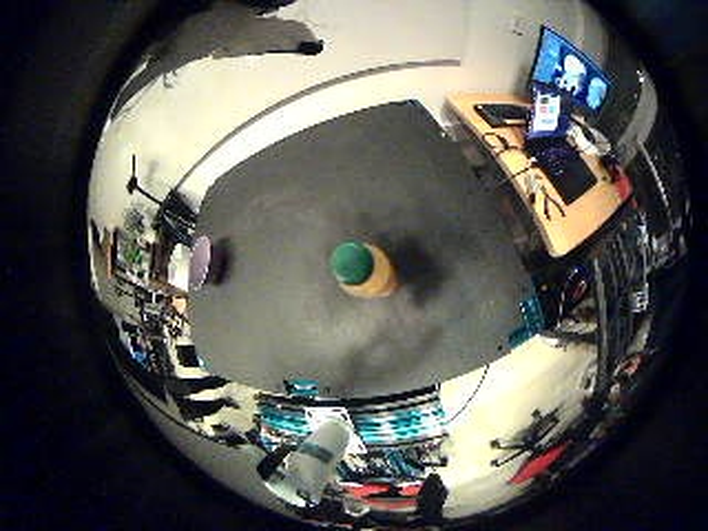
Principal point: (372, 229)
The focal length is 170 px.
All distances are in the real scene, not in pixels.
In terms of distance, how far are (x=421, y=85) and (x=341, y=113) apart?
38.3cm

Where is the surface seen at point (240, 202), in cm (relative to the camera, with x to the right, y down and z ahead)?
(-52.8, -8.9, 52.4)

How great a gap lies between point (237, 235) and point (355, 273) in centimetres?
54.1

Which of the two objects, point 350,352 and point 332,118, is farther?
point 332,118

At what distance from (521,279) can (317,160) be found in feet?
2.20

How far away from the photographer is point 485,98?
595 millimetres

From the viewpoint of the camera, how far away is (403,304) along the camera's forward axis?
12.45 inches

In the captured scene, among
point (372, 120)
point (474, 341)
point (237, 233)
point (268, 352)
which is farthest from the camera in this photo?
point (372, 120)

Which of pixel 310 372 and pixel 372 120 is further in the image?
pixel 372 120

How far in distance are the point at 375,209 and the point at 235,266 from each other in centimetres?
45.9

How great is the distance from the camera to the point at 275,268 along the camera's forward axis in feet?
1.27

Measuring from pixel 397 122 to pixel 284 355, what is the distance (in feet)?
2.59

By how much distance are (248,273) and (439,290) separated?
1.620 feet

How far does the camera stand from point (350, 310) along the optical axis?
0.33 m

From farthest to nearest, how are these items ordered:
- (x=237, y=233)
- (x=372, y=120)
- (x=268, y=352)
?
(x=372, y=120), (x=237, y=233), (x=268, y=352)

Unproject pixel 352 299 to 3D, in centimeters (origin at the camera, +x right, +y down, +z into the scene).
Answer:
(-5.4, 15.5, 33.5)

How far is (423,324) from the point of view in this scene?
0.963 feet

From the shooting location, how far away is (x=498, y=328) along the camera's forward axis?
0.26m

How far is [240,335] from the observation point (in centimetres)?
31.8

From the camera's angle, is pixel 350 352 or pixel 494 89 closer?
pixel 350 352

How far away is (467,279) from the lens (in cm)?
31.4

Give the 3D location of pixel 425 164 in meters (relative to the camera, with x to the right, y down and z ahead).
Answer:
(0.134, -0.173, 0.456)

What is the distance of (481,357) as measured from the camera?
243 mm
